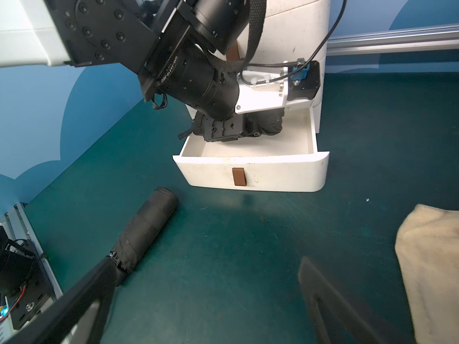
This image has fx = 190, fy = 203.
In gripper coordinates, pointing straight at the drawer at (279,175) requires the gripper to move down.
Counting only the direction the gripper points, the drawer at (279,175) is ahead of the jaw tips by 222 millimetres.
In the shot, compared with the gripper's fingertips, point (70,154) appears higher.
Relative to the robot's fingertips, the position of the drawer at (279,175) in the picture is higher.
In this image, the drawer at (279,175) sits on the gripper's right.
